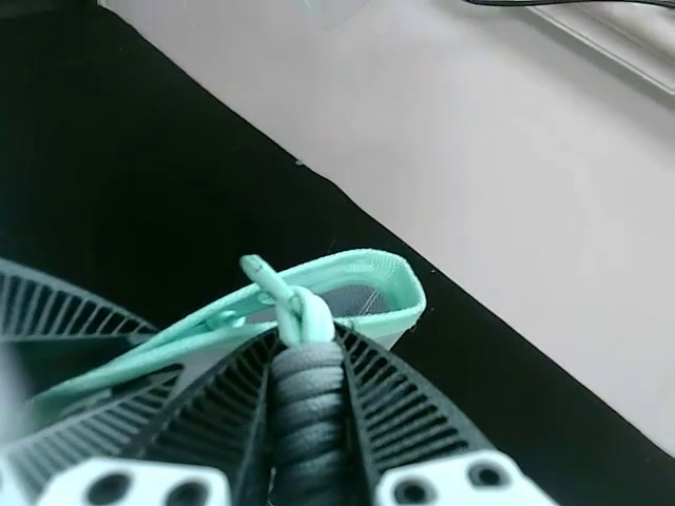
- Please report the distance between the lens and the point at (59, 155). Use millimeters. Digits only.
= 454
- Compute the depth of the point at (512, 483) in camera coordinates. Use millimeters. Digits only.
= 79
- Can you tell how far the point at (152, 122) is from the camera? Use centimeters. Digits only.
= 51.8
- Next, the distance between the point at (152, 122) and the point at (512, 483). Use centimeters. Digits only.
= 53.3
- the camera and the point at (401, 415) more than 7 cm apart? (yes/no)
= Yes.
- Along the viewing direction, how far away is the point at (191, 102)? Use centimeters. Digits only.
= 55.7
